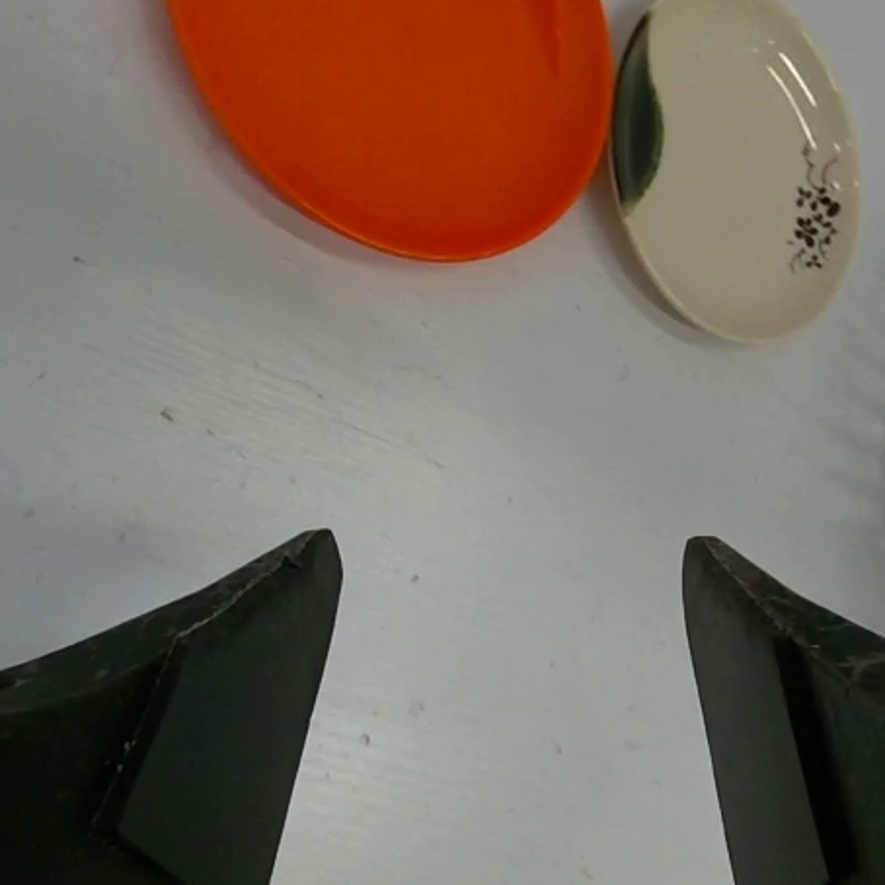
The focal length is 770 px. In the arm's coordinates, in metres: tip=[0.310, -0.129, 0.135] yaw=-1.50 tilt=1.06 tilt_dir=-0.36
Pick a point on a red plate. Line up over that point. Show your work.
Red plate: pixel (396, 106)
Going straight down, the gripper lands at: (308, 526)
Gap right in the picture ≈ 0.023 m
Gap up in the picture ≈ 0.137 m
Picture right, in the arm's axes = (cos(yaw), sin(yaw)) = (cos(-1.50), sin(-1.50)) = (0.071, -0.997)
Picture up, in the arm's axes = (-sin(yaw), cos(yaw)) = (0.997, 0.071)
Move = gap right · picture right + gap up · picture up = 0.023 · (0.071, -0.997) + 0.137 · (0.997, 0.071) = (0.138, -0.013) m
Goal = tip + move = (0.310, -0.129) + (0.138, -0.013) = (0.448, -0.142) m
Length of the move = √(0.138² + (-0.013)²) = 0.139 m
Already lined up (within 0.02 m)? 0.139 ≥ 0.02, so no
